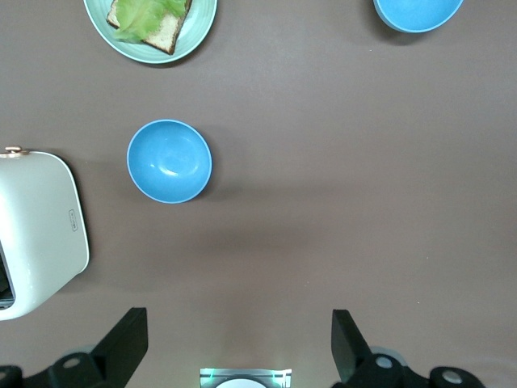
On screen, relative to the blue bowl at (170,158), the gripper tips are lower.
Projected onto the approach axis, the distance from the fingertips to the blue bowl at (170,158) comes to 379 mm.
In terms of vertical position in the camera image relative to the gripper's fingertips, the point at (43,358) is further down.
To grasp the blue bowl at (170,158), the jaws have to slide left.
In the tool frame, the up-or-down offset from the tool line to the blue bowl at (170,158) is 97 mm up.
